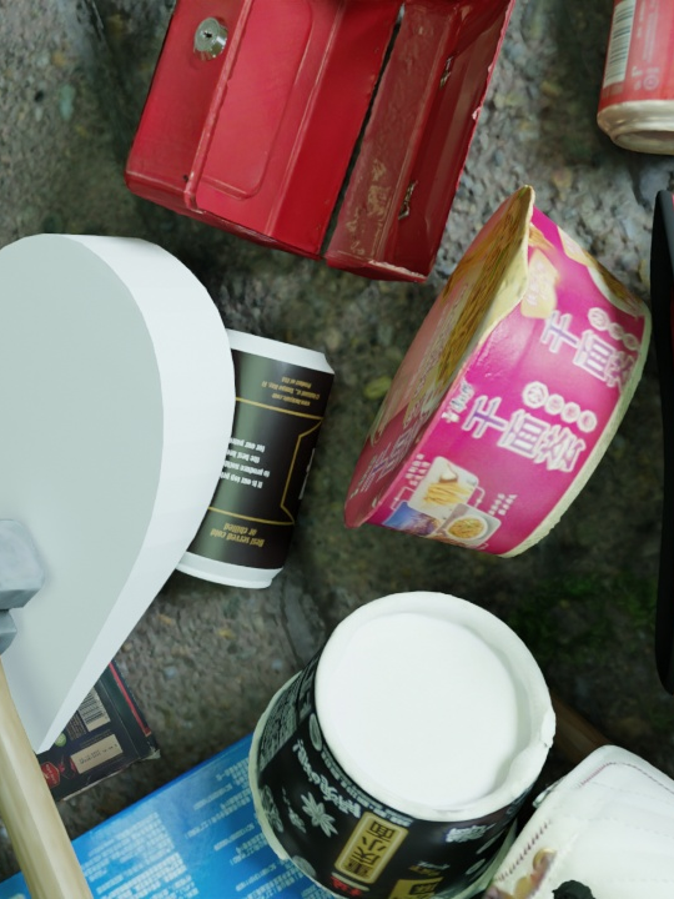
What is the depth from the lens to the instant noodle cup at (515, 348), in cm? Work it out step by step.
Edges: (530, 186), (352, 528)
True span parallel to the image plane ≈ 18.2 cm
Span in pixels = √((530 - 352)² + (528 - 186)²) = 386 px
Focal length ≈ 1150 px
Distance = focal length × true span / span in pixels = 1150 × 18.2 / 386 = 54.2 cm
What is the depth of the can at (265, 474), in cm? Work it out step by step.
Edges: (283, 342), (231, 586)
True span parallel to the image plane ≈ 13.5 cm
Span in pixels = √((283 - 231)² + (586 - 342)²) = 249 px
Distance = focal length × true span / span in pixels = 1150 × 13.5 / 249 = 62.3 cm
